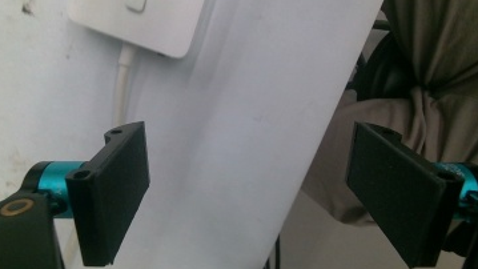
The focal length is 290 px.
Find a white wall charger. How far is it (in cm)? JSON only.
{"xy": [143, 9], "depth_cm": 19.3}
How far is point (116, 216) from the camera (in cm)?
8.3
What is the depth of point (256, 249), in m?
0.278
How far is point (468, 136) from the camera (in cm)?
38.6
